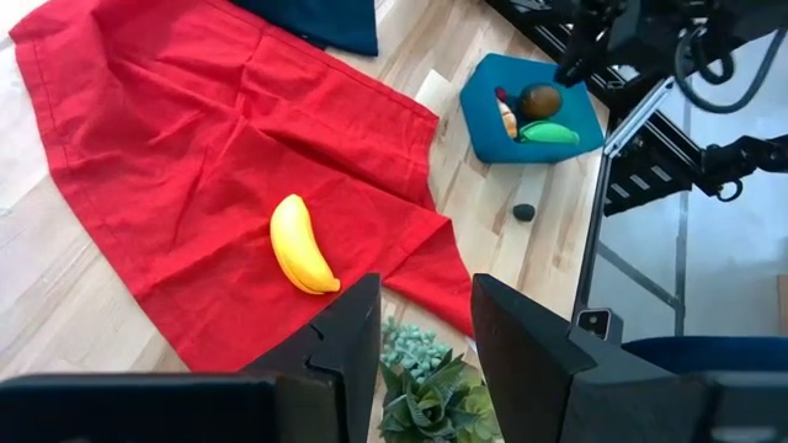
How much left-right adjustment before the fingers are lined up with the banana?
9.5 cm left

please estimate depth for the red cloth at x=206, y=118
Roughly 36.6 cm

Hand frame: the red cloth's up/down offset from the tool axis?
2.3 cm up

In this picture, the red cloth is left of the gripper or right?
Left

how far till the fingertips are even with the banana
Roughly 22.1 cm

